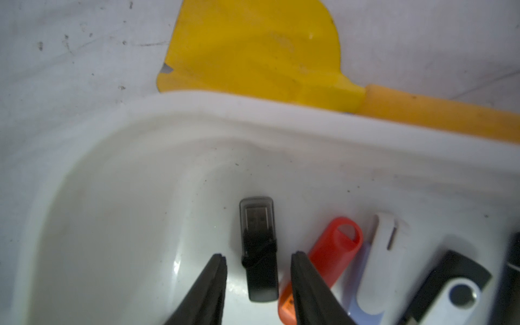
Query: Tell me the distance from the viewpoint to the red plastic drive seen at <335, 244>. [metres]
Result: Approx. 0.09 m
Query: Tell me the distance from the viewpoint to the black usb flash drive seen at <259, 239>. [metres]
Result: Approx. 0.10 m
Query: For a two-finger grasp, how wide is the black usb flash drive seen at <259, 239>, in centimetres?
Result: Approx. 2 cm
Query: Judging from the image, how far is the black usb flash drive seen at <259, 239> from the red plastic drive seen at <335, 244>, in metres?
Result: Approx. 0.04 m
